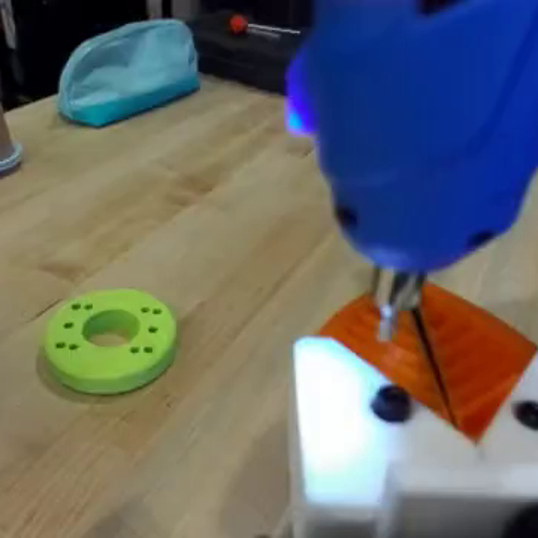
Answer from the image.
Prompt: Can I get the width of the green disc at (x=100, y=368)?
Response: 8.4 cm

